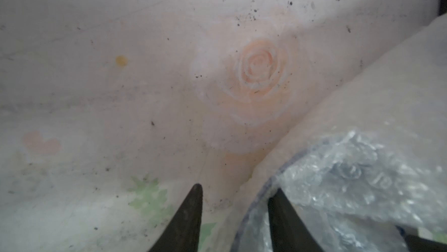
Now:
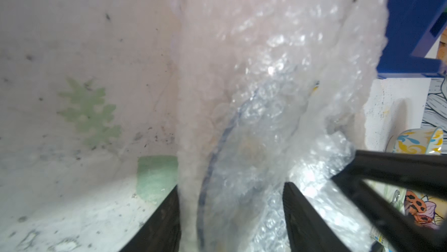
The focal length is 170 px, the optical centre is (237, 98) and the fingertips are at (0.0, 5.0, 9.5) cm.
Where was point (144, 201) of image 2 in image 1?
out of view
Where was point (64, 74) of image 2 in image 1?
[129, 174]
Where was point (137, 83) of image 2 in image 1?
[180, 168]
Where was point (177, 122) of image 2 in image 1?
[217, 192]
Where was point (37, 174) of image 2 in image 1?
[121, 250]
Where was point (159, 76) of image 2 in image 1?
[196, 158]
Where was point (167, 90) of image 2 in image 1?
[204, 168]
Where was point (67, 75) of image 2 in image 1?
[131, 175]
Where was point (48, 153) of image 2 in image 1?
[126, 234]
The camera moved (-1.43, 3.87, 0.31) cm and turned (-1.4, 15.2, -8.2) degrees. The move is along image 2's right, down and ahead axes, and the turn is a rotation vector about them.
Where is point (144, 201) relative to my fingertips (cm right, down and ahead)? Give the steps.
In image 1: out of view, so can't triangulate
Estimated depth ≈ 10.3 cm
Right of the camera ≈ -5.6 cm
Down from the camera ≈ 5.9 cm
From the fingertips = (right, down, depth) - fingertips = (-5.6, 5.9, 10.3) - (0.0, 5.0, 9.5) = (-5.6, 0.9, 0.8) cm
Would closing now pinch that exact spot? no
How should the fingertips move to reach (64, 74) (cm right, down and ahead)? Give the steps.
In image 1: (129, 174)
Lens distortion: small
Without the rotation = (129, 174) rotated by (1.4, -15.2, 8.2) degrees = (39, 164)
Shift in y = 164 - 74 = 90 px
Pixels from centre = 164 - 98 = 66 px
Depth = (focal length * move down - pixels from centre * move ahead) / shift = (170 * 3.87 - 66 * 0.31) / 90 = (657.9 - 20.46) / 90 = 637.44 / 90 = 7.1 cm
Right of the camera = (x - centre x) * depth / focal length = (64 - 237) * 7.1 / 170 = -7.2 cm
Down from the camera = (y - centre y) * depth / focal length = (74 - 98) * 7.1 / 170 = -1.0 cm
From the fingertips = (right, down, depth) - fingertips = (-7.2, -1.0, 7.1) - (0.0, 5.0, 9.5) = (-7.2, -6.0, -2.4) cm
Would closing now pinch that exact spot? no
